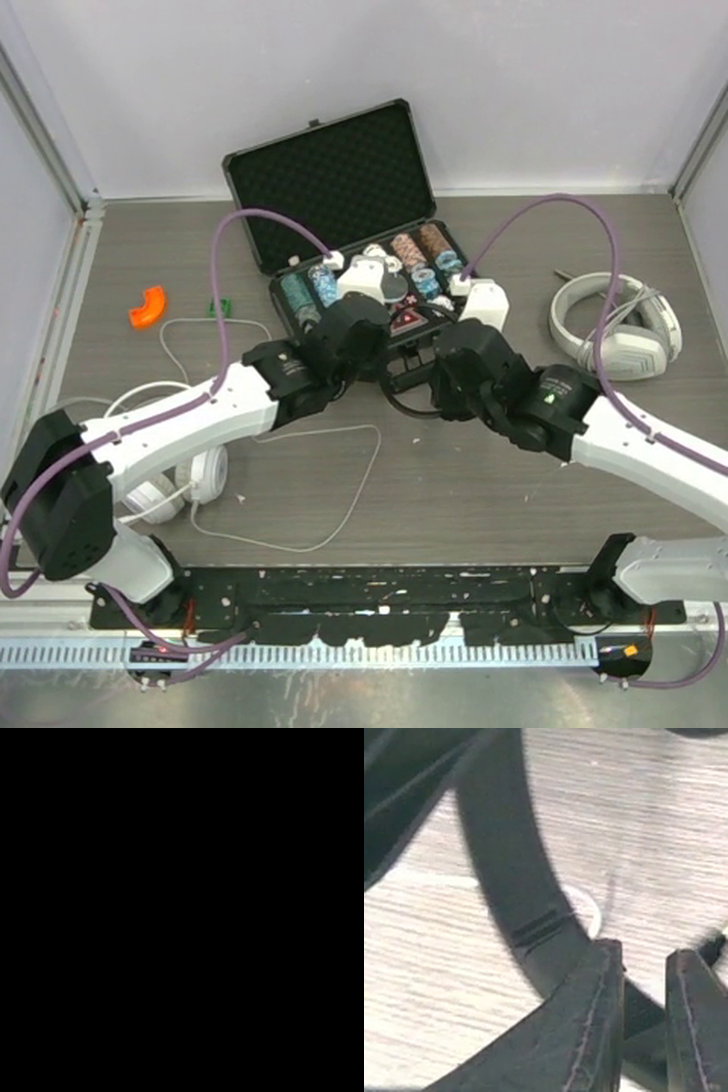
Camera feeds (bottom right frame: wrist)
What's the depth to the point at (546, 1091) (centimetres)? It's roughly 8.2 centimetres from the lens.
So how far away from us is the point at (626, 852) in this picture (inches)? Somewhere near 13.4 inches.
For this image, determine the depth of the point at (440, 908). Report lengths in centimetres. It's roughly 38.0 centimetres from the lens.
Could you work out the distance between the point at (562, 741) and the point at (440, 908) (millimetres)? Roughly 98 millimetres in a straight line.
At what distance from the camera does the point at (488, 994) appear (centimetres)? Approximately 37.0 centimetres.
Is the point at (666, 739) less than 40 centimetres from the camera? yes
